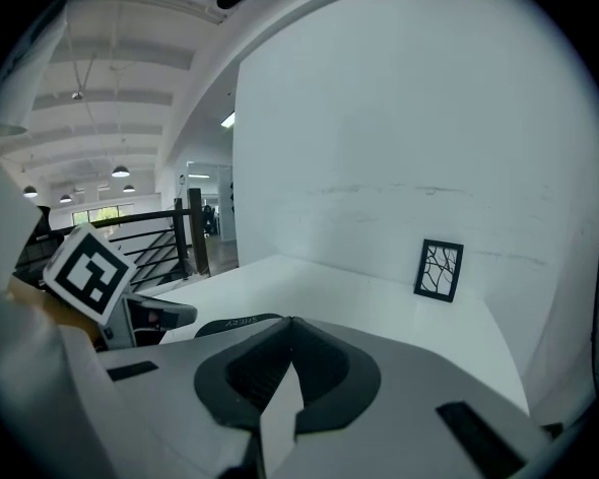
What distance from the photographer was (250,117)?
2.362 feet

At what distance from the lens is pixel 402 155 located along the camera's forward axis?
36.3 cm

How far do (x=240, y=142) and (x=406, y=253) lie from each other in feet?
3.308

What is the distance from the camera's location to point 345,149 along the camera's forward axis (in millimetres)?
461

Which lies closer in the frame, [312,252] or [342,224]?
[342,224]

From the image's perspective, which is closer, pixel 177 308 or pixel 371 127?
pixel 177 308

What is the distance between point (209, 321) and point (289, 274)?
0.292m

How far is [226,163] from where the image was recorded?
392.6 cm

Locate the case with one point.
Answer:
[236, 321]

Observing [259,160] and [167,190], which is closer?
[259,160]

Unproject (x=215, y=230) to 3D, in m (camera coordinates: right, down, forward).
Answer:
(-2.905, -0.313, 4.903)

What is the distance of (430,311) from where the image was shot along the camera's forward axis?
278 mm

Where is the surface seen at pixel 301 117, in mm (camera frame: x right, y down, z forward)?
(9, -501, 534)

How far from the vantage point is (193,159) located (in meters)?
3.289

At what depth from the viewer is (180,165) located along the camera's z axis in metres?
3.150

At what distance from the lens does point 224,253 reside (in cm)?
332.6

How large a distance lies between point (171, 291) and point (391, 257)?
0.683 meters

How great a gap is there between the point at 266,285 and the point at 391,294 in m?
0.356
